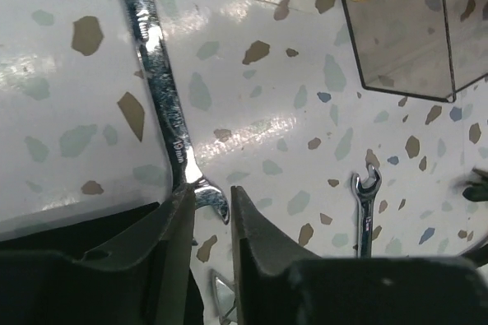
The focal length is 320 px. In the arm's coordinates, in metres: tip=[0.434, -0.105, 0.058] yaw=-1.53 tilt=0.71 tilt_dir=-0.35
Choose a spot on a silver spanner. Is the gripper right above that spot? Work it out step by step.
Silver spanner: at (364, 190)
Where the gripper would land: (191, 165)
Gap right in the picture ~ 0.129 m
Gap up in the picture ~ -0.030 m
Picture right, in the arm's axes = (cos(yaw), sin(yaw)) = (cos(-1.53), sin(-1.53)) = (0.041, -0.999)
Picture up, in the arm's axes = (-sin(yaw), cos(yaw)) = (0.999, 0.041)
Move = gap right * picture right + gap up * picture up = 0.129 * (0.041, -0.999) + (-0.030) * (0.999, 0.041) = (-0.025, -0.130) m
Goal = tip + move = (0.434, -0.105) + (-0.025, -0.130) = (0.409, -0.235) m
Length of the move = sqrt((-0.025)**2 + (-0.130)**2) = 0.132 m
Lined up (within 0.02 m)? 0.132 >= 0.02, so no
